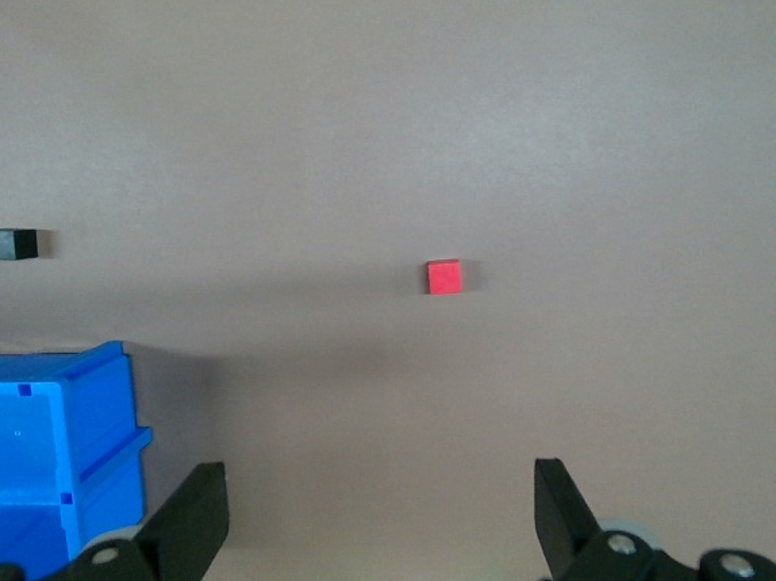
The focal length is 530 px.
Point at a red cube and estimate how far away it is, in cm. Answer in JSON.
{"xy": [444, 273], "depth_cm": 59.3}
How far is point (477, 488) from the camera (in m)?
0.664
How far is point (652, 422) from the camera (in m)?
0.640
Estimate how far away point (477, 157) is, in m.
0.598
